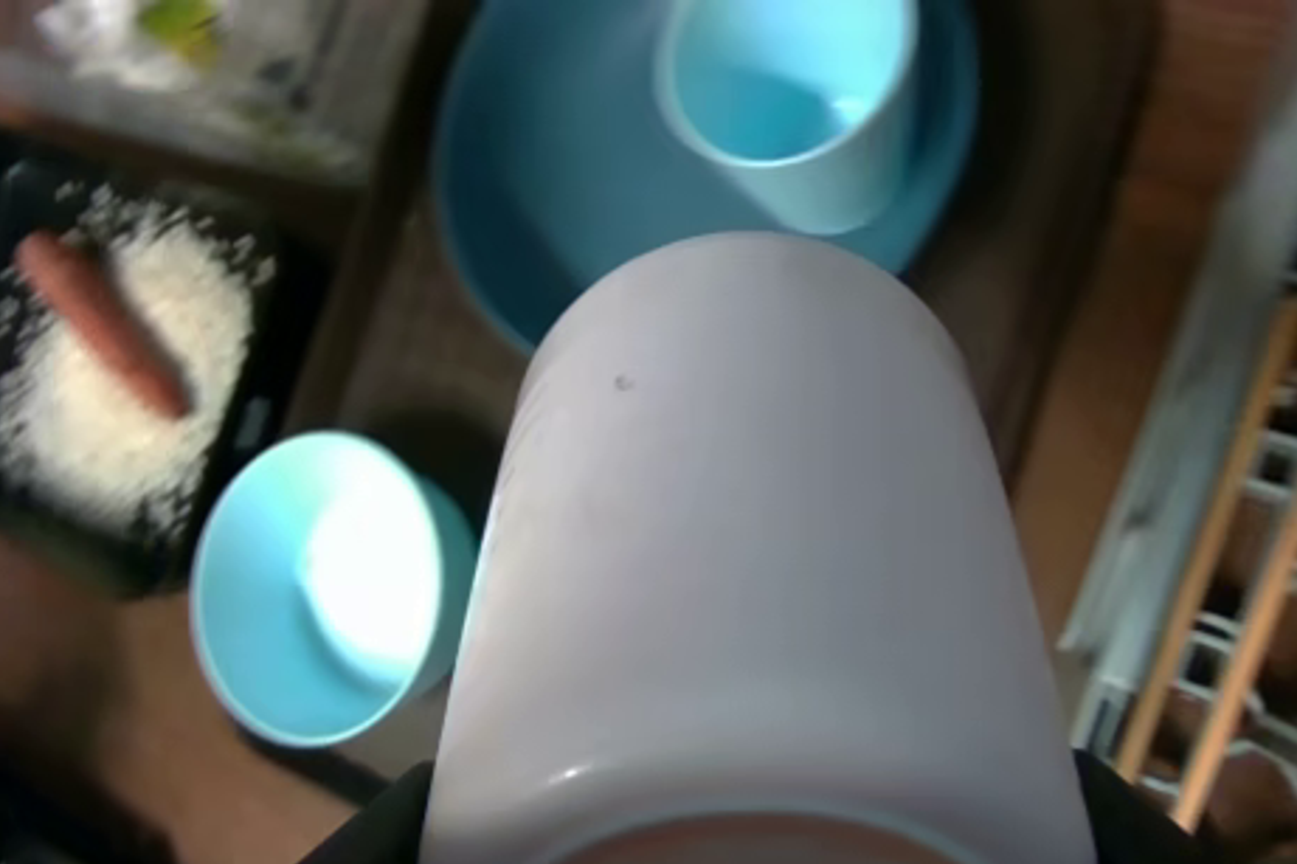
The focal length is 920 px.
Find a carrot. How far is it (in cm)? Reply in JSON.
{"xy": [63, 271], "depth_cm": 44.6}
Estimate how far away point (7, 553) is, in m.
0.475
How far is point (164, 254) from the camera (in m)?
0.458
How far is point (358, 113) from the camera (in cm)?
39.5
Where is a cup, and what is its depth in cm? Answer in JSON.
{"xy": [780, 71], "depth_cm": 32.2}
